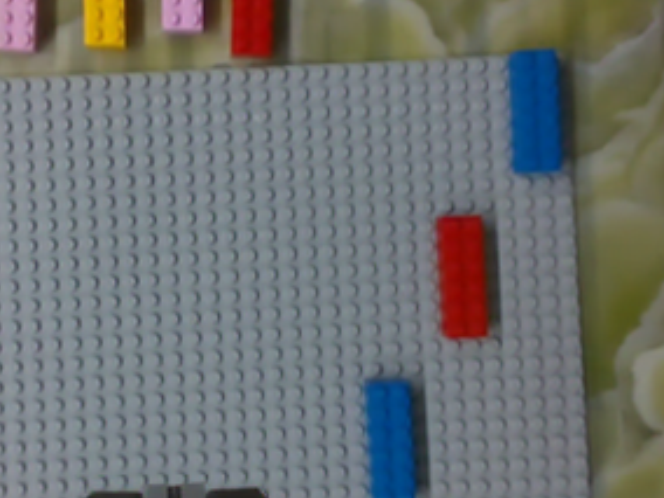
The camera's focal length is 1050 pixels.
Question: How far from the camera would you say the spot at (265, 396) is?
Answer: It's roughly 16.4 inches from the lens.

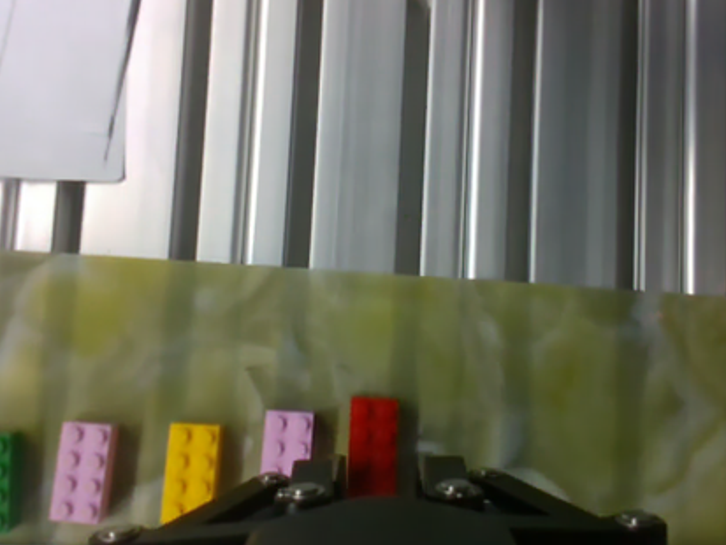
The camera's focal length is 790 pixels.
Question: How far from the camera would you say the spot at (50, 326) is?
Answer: It's roughly 10.9 inches from the lens.

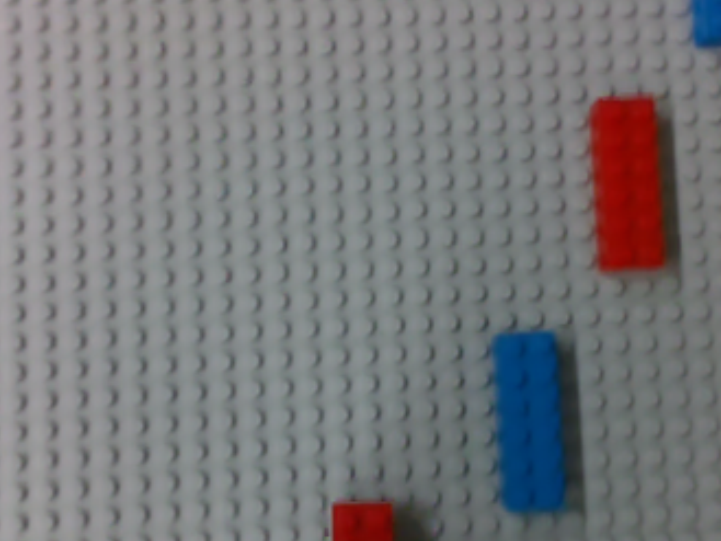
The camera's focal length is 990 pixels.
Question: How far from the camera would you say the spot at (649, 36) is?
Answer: It's roughly 11.3 inches from the lens.

